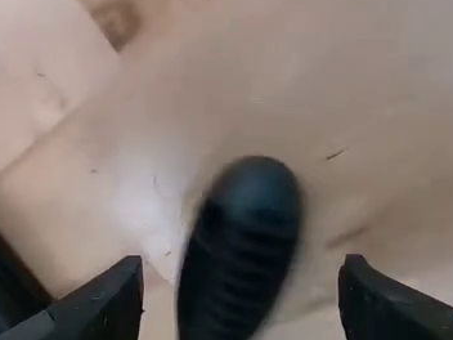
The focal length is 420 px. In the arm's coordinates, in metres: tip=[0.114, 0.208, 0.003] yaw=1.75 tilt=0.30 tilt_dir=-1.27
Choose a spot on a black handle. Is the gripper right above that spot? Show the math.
Black handle: pixel (233, 273)
Where the gripper would land: (244, 274)
Offset right in the image ≈ -0.003 m
Offset up in the image ≈ 0.000 m
Image right, in the arm's axes = (cos(yaw), sin(yaw)) = (cos(1.75), sin(1.75)) = (-0.178, 0.984)
Image up, in the arm's axes = (-sin(yaw), cos(yaw)) = (-0.984, -0.178)
Move = offset right * image right + offset up * image up = -0.003 * (-0.178, 0.984) + 0.000 * (-0.984, -0.178) = (0.001, -0.003) m
Goal = tip + move = (0.114, 0.208) + (0.001, -0.003) = (0.115, 0.205) m
Length of the move = sqrt(0.001^2 + (-0.003)^2) = 0.003 m
Lined up (within 0.02 m)? 0.003 < 0.02, so yes
